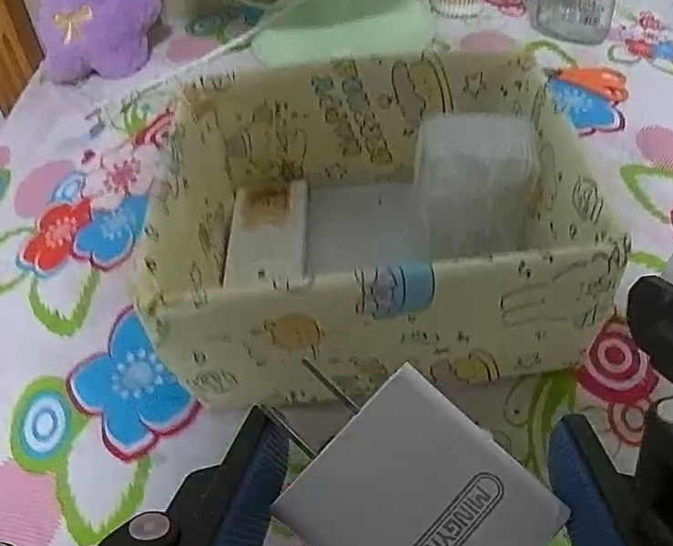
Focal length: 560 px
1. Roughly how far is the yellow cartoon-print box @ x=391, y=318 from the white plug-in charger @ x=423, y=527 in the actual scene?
Looks like 11.8 cm.
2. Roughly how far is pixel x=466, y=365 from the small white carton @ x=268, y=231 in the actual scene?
Looks like 13.4 cm.
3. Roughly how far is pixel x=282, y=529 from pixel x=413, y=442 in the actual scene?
Looks like 17.0 cm.
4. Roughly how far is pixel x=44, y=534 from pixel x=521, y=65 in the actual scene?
Looks like 36.3 cm.
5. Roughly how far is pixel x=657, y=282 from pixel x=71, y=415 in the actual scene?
Looks like 29.2 cm.
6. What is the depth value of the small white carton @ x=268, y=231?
About 31.2 cm from the camera.
